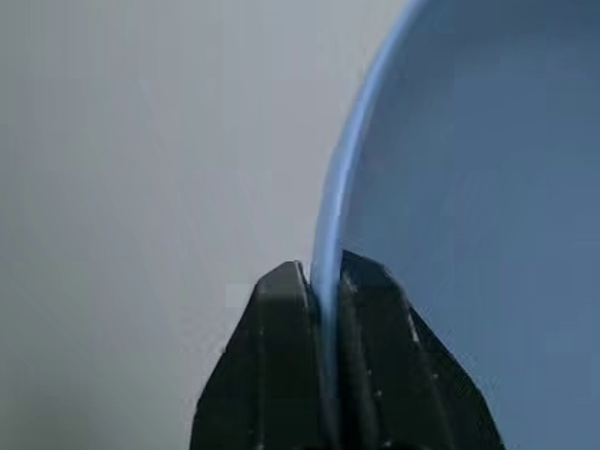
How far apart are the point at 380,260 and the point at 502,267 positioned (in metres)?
0.036

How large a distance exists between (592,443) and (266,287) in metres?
0.123

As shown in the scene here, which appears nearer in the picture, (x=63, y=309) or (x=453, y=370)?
(x=453, y=370)

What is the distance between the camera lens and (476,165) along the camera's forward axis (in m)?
0.129

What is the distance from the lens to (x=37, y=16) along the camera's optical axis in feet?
2.601

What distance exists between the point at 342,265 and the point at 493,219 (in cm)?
6.2

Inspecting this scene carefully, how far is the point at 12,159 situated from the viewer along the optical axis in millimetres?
832

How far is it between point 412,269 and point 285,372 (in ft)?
0.201

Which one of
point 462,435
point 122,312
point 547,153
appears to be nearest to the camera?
point 462,435

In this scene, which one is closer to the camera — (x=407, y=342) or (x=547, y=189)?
(x=407, y=342)

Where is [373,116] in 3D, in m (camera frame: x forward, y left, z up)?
(0.109, -0.014, 0.021)

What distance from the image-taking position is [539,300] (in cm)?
14.1

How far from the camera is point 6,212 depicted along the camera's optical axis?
0.850 meters

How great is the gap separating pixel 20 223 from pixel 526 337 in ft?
2.808

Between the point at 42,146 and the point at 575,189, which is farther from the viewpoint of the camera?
the point at 42,146

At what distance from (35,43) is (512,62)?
0.827 m

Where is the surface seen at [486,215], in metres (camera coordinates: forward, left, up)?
(0.131, -0.042, 0.002)

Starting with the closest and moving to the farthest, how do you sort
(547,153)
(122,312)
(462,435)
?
(462,435), (547,153), (122,312)

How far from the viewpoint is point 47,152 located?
813mm

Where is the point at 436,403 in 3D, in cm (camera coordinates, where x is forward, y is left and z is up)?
(6.5, -1.5, -2.0)

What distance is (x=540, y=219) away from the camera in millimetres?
140

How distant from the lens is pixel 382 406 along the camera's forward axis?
64mm

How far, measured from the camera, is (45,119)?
0.808 m
